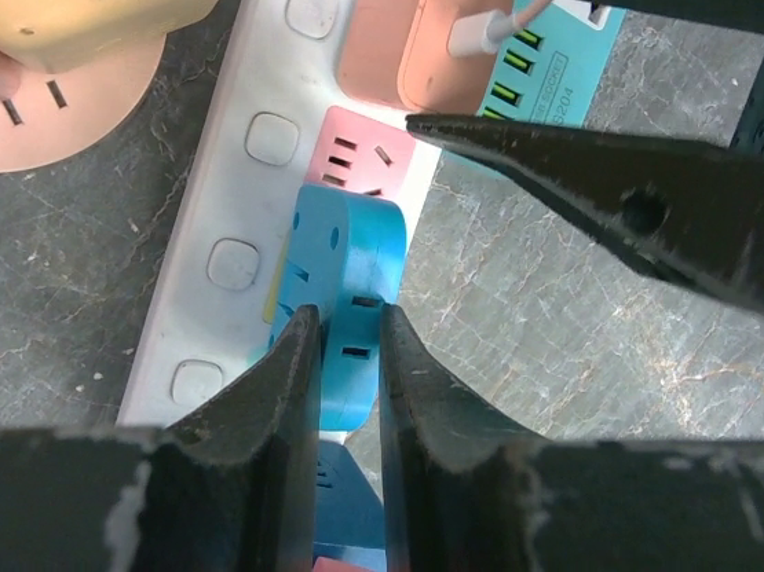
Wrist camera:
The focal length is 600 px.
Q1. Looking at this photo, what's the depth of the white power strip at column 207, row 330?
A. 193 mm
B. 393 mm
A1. A

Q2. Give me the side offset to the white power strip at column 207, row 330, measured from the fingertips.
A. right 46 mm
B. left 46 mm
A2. B

